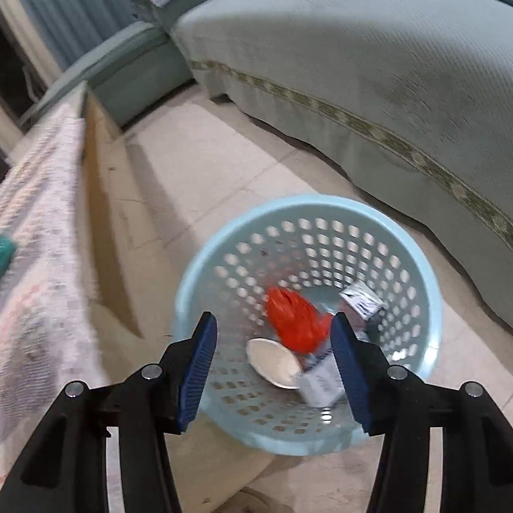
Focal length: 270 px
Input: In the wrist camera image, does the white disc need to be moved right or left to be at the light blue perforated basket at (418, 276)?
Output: right
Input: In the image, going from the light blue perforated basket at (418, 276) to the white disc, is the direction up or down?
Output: down
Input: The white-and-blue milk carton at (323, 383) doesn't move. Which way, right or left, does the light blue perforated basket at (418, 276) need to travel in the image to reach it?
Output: left
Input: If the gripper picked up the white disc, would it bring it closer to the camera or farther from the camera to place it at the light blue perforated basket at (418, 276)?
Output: closer
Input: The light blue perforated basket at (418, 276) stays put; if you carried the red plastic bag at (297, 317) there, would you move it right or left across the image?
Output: right
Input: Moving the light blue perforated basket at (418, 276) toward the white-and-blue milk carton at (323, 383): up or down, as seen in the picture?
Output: down
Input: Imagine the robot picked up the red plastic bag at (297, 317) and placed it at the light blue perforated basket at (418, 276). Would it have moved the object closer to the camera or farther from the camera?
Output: closer
